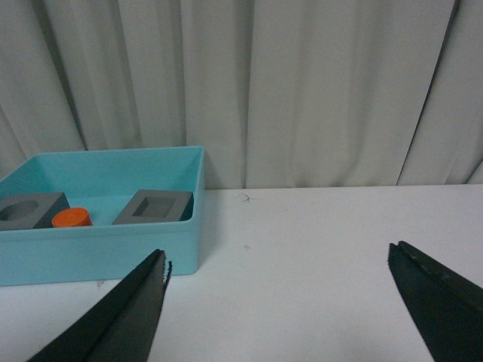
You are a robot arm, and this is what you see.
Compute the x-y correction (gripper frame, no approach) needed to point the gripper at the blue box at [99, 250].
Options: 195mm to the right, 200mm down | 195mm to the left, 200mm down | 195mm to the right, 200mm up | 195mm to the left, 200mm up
195mm to the left, 200mm down

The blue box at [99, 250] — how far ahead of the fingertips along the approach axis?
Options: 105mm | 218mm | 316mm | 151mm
218mm

